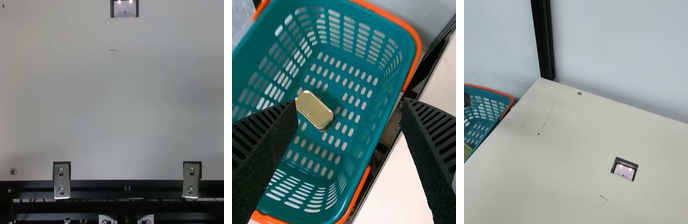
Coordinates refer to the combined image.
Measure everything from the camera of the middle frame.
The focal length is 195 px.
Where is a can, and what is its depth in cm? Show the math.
Pixel: (315, 109)
Edges: (306, 119), (322, 102)
Apparent size = √((322 - 306)² + (119 - 102)²) = 23 px
True size ≈ 5.1 cm
Depth = focal length · true size / apparent size = 195 · 5.1 / 23 = 43.2 cm
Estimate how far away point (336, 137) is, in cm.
47.4
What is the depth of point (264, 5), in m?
0.314
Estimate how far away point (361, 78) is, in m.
0.512
